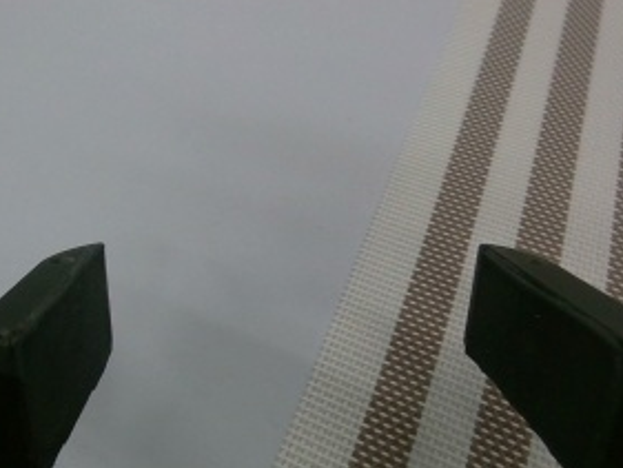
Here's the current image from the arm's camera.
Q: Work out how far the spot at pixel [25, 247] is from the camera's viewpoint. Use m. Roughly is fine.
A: Depth: 0.13 metres.
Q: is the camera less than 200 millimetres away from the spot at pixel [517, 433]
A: yes
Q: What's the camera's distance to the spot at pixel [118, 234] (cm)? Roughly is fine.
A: 13 centimetres.
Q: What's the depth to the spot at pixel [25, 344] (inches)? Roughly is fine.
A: Roughly 2 inches from the viewpoint.
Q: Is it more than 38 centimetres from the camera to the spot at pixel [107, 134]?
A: no
